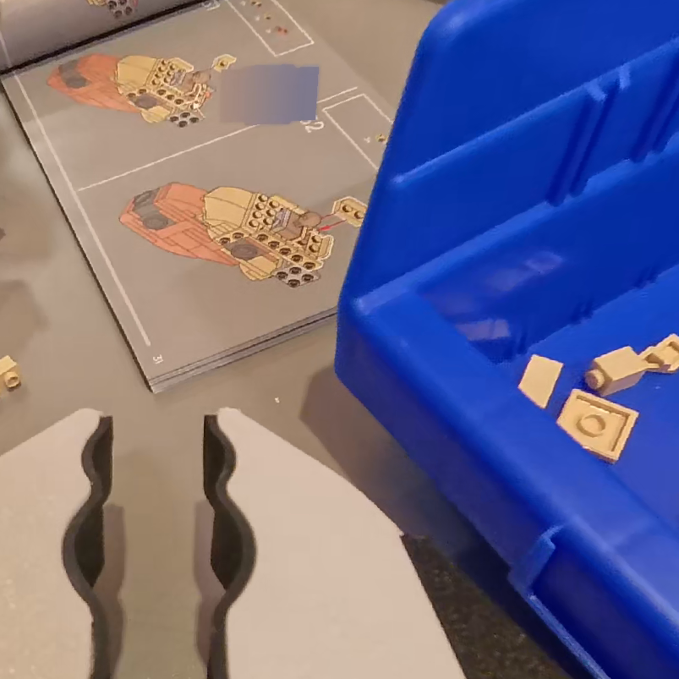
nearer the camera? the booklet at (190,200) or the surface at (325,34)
The booklet at (190,200)
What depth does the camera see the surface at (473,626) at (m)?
0.083 metres
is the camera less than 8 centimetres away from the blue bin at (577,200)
No
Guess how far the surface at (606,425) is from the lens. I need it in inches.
7.7 inches
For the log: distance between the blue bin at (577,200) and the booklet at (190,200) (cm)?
12.7 centimetres
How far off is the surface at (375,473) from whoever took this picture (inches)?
7.4 inches
